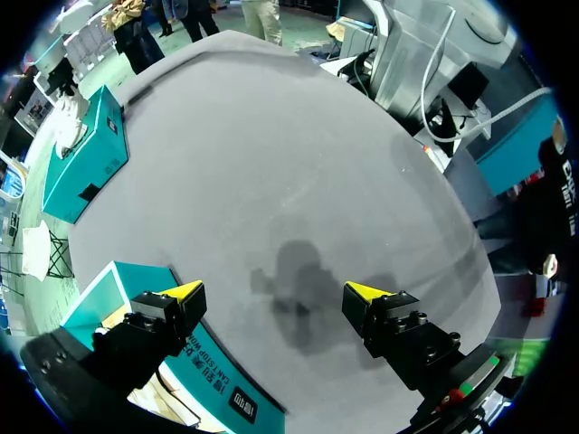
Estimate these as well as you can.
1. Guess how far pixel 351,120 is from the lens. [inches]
15.4
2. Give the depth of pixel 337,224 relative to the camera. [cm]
32.4
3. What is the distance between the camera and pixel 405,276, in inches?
11.7
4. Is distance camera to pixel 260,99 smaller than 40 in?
Yes
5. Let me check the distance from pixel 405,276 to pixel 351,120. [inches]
14.1
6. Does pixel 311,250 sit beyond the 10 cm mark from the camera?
Yes
